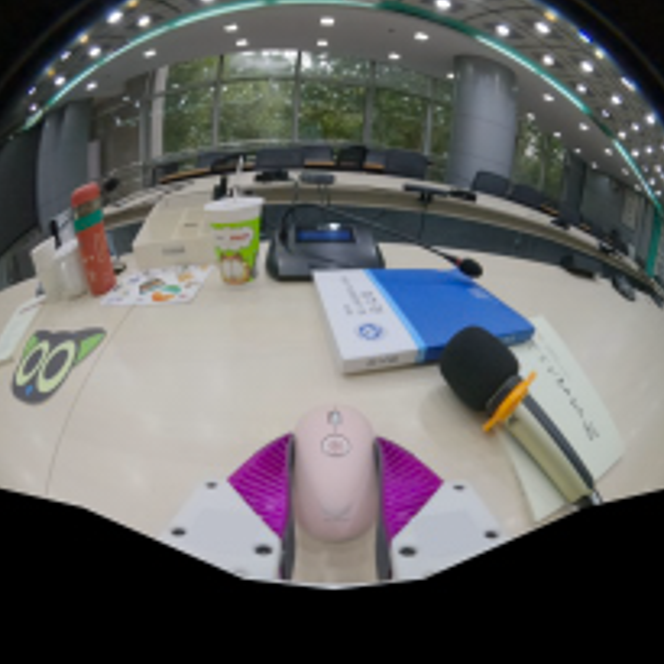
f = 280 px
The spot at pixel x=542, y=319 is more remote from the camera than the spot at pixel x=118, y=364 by 103 millimeters.
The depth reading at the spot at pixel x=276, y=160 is 2103 millimeters.
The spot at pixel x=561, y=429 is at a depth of 220 millimeters.
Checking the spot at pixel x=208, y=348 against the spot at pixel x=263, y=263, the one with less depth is the spot at pixel x=208, y=348.
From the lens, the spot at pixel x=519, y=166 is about 3780 millimeters away.
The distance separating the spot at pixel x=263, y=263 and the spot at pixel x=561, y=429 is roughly 537 millimeters.
